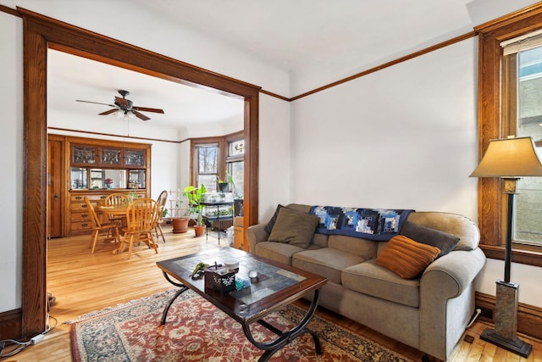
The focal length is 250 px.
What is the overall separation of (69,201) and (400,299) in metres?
6.33

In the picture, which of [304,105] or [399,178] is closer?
[399,178]

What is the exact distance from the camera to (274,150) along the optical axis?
3.60 m

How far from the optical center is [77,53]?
2.12 metres

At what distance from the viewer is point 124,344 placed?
68.2 inches

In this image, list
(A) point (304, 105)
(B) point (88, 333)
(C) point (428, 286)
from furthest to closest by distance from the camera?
(A) point (304, 105) > (B) point (88, 333) > (C) point (428, 286)

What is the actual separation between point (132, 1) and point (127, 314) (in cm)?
283

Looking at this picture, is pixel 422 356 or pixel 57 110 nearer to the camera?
pixel 422 356

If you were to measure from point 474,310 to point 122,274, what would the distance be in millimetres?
3740

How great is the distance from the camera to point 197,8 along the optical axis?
2336 millimetres

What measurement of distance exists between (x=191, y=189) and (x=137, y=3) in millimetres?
3867

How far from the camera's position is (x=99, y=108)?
5.01m

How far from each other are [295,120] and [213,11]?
181 cm

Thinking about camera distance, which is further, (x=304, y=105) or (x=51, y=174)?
(x=51, y=174)

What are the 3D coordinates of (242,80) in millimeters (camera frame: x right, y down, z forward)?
(-366, -1301, 3172)

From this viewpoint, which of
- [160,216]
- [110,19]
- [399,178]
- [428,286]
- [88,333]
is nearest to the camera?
[428,286]

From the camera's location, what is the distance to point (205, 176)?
6.59 metres

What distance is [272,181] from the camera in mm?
3572

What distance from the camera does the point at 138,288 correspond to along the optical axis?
268 centimetres

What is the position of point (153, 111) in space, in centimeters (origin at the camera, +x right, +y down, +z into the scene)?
(-192, -113, 402)

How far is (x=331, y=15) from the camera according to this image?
2.40m

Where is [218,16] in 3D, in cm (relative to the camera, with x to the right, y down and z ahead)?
(-52, -164, 246)

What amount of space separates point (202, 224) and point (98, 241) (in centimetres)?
208
